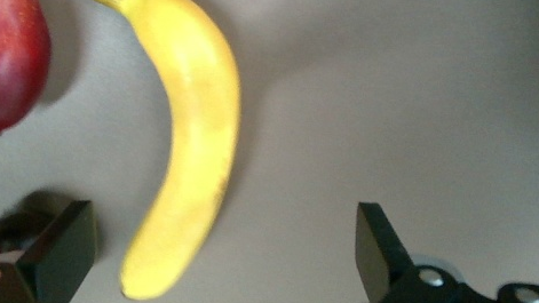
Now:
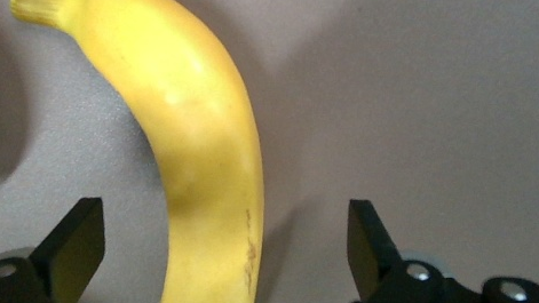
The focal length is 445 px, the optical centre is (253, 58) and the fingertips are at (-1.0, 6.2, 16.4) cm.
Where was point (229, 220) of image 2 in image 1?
[212, 164]
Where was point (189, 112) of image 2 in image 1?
[201, 89]
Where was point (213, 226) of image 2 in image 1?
[200, 165]
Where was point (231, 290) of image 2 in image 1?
[204, 207]
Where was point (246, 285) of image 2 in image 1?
[215, 204]
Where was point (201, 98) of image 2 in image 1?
[212, 83]
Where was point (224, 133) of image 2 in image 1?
[221, 107]
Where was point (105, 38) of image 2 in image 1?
[156, 30]
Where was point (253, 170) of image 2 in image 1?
[234, 133]
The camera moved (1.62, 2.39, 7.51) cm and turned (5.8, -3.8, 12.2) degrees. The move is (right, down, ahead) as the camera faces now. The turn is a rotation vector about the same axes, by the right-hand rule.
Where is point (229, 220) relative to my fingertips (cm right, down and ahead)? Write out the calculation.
In image 1: (212, 164)
Lens distortion: small
With the camera's turn undone = (212, 164) rotated by (-5.8, 3.8, -12.2) degrees = (269, 216)
Parallax in x = 269 - 229 = 40 px
Pixels from centre = 269 - 253 = 16 px
Depth = (focal length * move right - pixels from centre * move ahead) / parallax = (445 * 1.62 - 16 * 7.51) / 40 = (720.9 - 120.16) / 40 = 600.74 / 40 = 15.0 cm
Right of the camera = (x - centre x) * depth / focal length = (229 - 253) * 15.0 / 445 = -0.8 cm
Down from the camera = (y - centre y) * depth / focal length = (220 - 58) * 15.0 / 445 = 5.5 cm
Offset = (right, down, depth) - fingertips = (-0.8, 5.5, 15.0) - (-1.0, 6.2, 16.4) = (0.2, -0.7, -1.4) cm
Between the fingers? yes
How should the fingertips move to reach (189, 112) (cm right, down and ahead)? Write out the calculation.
In image 1: (201, 89)
Lens distortion: small
With the camera's turn undone = (201, 89) rotated by (-5.8, 3.8, -12.2) degrees = (243, 141)
Parallax in x = 243 - 189 = 54 px
Pixels from centre = 243 - 253 = -10 px
Depth = (focal length * move right - pixels from centre * move ahead) / parallax = (445 * 1.62 - (-10) * 7.51) / 54 = (720.9 - (-75.1)) / 54 = 796 / 54 = 14.7 cm
Right of the camera = (x - centre x) * depth / focal length = (189 - 253) * 14.7 / 445 = -2.1 cm
Down from the camera = (y - centre y) * depth / focal length = (112 - 58) * 14.7 / 445 = 1.8 cm
Offset = (right, down, depth) - fingertips = (-2.1, 1.8, 14.7) - (-1.0, 6.2, 16.4) = (-1.1, -4.4, -1.7) cm
Between the fingers? no
